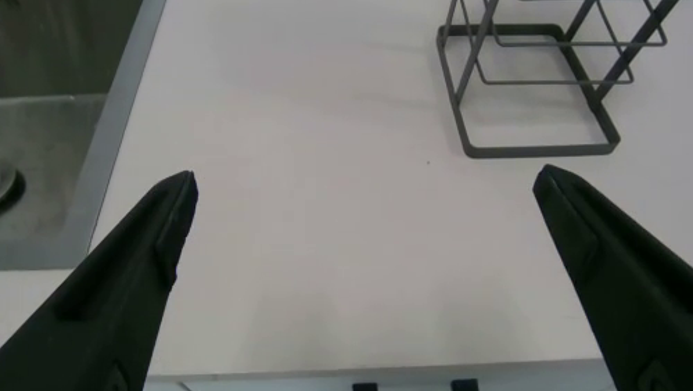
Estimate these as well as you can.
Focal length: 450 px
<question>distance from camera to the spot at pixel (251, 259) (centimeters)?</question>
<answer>28.9 centimeters.</answer>
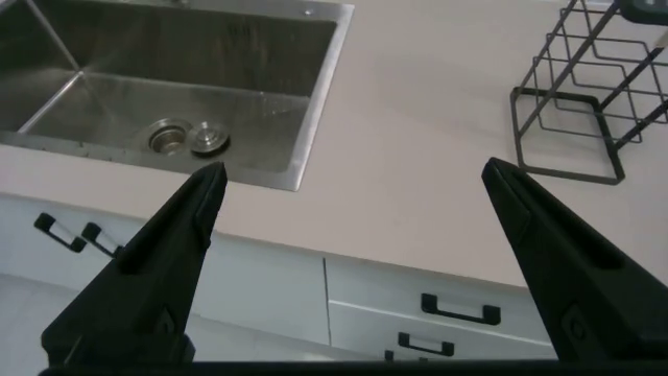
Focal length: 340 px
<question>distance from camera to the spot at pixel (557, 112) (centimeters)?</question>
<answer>47.9 centimeters.</answer>
